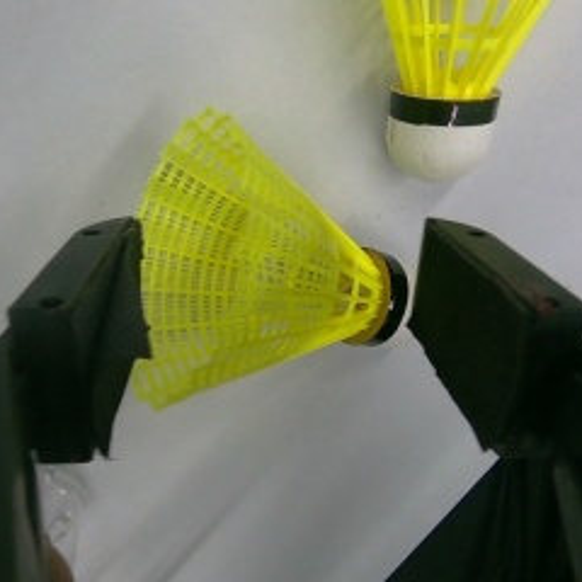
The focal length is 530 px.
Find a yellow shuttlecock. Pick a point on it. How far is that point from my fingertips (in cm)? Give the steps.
Where the fingertips would meet: pixel (278, 268), depth ≈ 10.8 cm
Yellow shuttlecock: pixel (263, 287), depth ≈ 13.2 cm
Forward = object depth - fingertip depth = 13.2 - 10.8 = 2.4 cm
Right of the fingertips ≈ -0.3 cm
Down from the fingertips ≈ 0.4 cm
Total distance = √(forward² + right² + down²) = √(2.4² + (-0.3)² + 0.4²) = 2.5 cm
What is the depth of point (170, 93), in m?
0.136
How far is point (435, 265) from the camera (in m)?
0.107
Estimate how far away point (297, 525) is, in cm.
18.3
